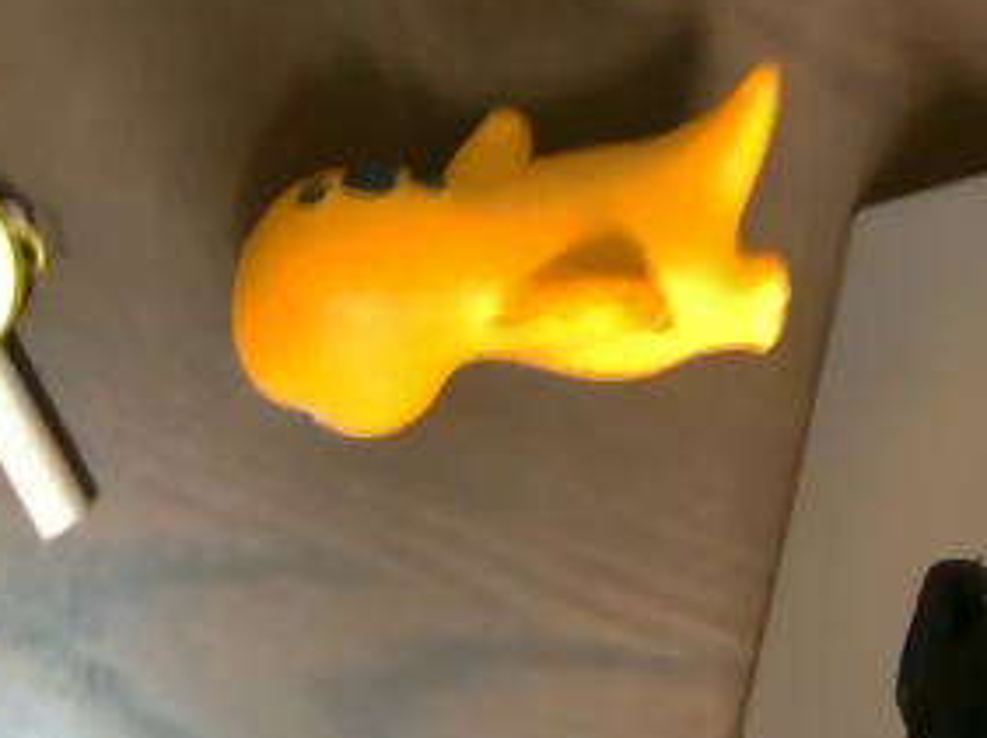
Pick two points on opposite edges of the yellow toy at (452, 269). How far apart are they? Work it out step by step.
Physical size ≈ 12.9 cm
Edge pixels: (237, 316), (743, 206)
Size in pixels = √((743 - 237)² + (316 - 206)²) = 518 px
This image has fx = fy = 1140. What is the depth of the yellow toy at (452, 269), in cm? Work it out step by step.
Depth = focal length × physical size / size in pixels = 1140 × 12.9 / 518 = 28.4 cm
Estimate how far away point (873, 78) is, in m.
0.36
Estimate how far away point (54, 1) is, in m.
0.33
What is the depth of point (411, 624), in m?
0.32
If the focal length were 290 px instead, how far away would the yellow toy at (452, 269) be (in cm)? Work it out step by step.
Depth = focal length × physical size / size in pixels = 290 × 12.9 / 518 = 7.2 cm
